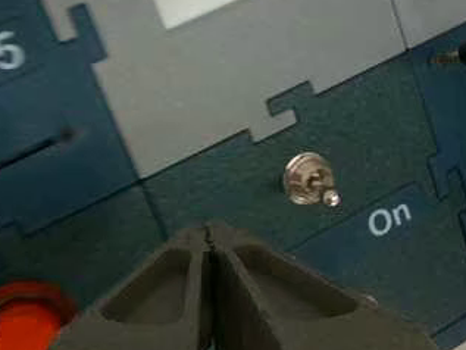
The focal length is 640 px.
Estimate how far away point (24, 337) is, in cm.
17.6
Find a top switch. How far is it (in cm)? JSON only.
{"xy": [312, 180], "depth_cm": 20.4}
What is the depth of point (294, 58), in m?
0.20
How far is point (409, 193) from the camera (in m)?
0.22
